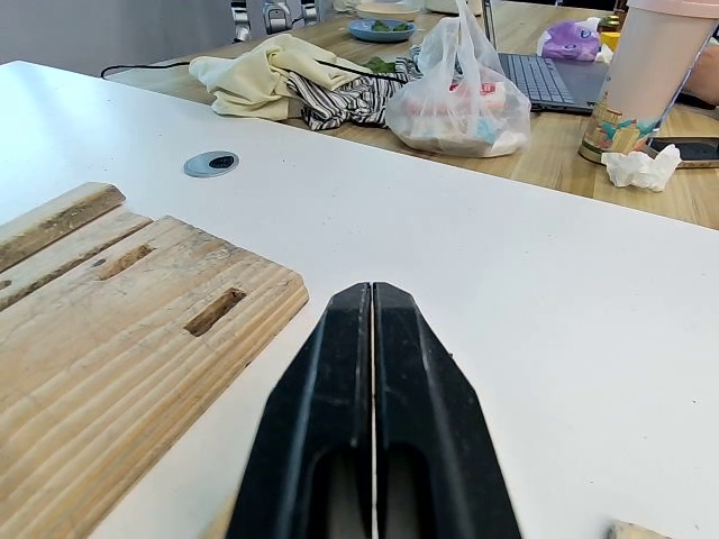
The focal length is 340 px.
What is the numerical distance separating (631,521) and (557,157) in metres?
0.385

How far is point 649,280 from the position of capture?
264mm

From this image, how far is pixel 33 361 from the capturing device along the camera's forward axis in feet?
0.573

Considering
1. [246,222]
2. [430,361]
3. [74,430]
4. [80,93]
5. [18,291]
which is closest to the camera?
[430,361]

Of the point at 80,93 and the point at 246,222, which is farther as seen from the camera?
the point at 80,93

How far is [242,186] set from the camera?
358 millimetres

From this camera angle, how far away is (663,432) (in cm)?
18.0

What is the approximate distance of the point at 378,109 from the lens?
49.5 cm

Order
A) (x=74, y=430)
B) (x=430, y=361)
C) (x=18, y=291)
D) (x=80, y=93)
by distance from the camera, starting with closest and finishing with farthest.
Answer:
(x=430, y=361), (x=74, y=430), (x=18, y=291), (x=80, y=93)

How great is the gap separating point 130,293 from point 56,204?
14.1cm

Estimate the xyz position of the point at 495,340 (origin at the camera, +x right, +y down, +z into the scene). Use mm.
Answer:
(85, 39, 223)

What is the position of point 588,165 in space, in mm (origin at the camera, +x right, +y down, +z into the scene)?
(260, -136, 400)

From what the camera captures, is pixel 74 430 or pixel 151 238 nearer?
pixel 74 430

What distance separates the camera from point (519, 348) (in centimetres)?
21.9

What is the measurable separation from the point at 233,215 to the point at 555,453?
0.307m

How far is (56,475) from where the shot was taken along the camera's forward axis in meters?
0.140

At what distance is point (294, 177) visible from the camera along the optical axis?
1.218ft

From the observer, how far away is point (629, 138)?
37.0 centimetres

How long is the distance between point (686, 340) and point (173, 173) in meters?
0.479

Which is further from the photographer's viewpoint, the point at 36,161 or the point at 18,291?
the point at 36,161

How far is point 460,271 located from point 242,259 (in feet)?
0.538

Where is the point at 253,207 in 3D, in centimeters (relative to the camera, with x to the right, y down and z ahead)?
(-10.9, -7.3, 33.3)

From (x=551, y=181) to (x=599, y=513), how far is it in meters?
0.327
